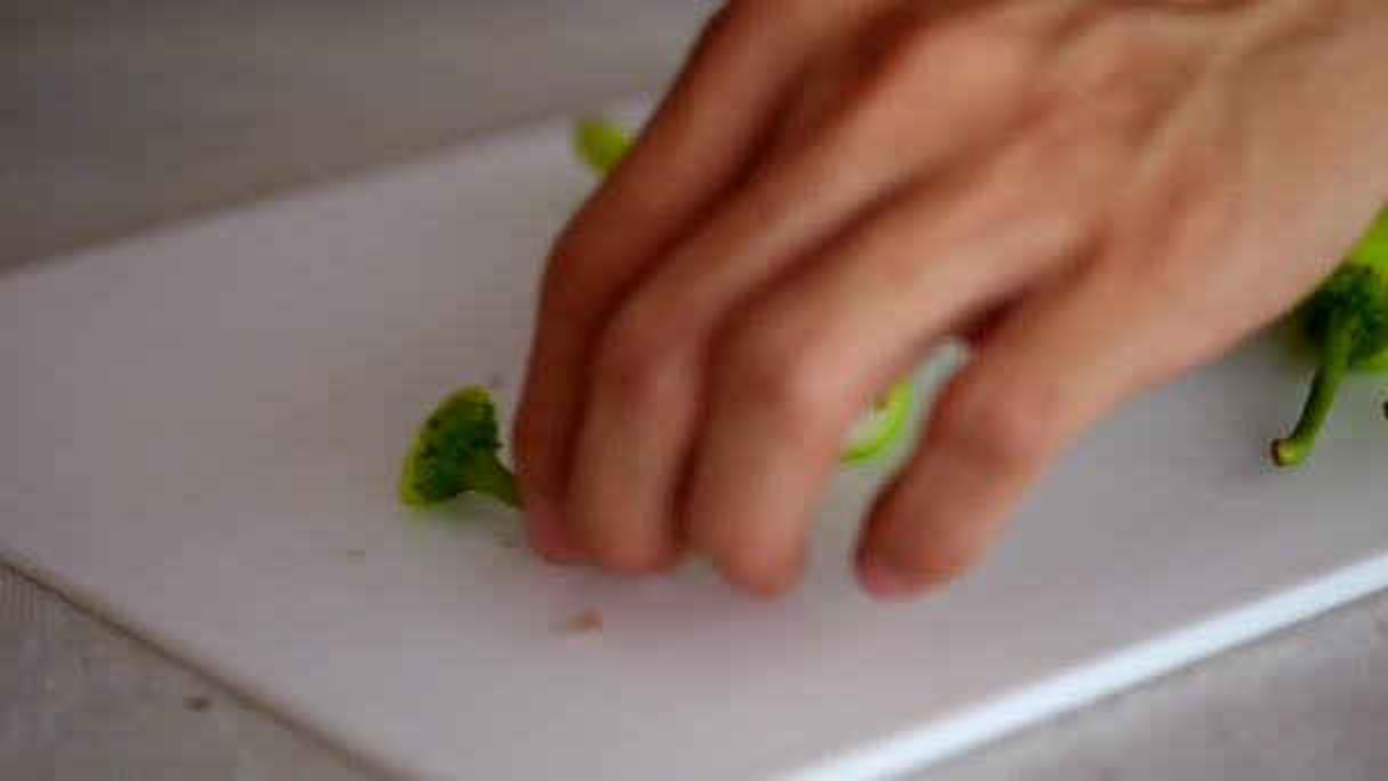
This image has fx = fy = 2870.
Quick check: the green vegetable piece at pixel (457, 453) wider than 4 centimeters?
No
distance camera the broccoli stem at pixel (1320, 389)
Approx. 49.0 centimeters
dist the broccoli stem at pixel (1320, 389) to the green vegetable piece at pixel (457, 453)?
Approx. 14.7 centimeters
